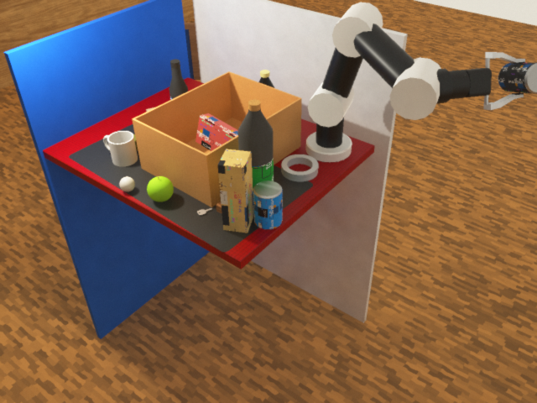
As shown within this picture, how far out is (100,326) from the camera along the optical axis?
7.510ft

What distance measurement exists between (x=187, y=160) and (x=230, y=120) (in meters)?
0.446

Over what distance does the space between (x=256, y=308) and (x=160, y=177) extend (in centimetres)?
111.3

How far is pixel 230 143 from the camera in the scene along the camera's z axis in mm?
1452

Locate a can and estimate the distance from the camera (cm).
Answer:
(518,77), 133.5 cm

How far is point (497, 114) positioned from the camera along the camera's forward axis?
3.775 meters

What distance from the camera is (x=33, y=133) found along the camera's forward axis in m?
1.697

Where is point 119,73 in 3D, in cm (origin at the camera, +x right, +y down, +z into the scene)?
(-51.1, -43.9, 187.4)

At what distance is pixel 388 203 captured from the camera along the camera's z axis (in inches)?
118.89

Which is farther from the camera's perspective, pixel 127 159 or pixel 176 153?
pixel 127 159

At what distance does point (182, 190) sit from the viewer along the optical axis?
1559 millimetres

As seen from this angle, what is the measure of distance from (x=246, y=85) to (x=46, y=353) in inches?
55.68

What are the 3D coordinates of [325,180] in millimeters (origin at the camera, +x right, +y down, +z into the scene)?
(167, -60, 1591)

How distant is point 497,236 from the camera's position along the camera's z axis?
279.5cm

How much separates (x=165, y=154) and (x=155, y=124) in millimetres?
146

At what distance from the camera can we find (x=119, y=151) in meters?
1.631

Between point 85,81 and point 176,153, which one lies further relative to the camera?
point 85,81

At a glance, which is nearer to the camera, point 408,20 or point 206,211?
point 206,211
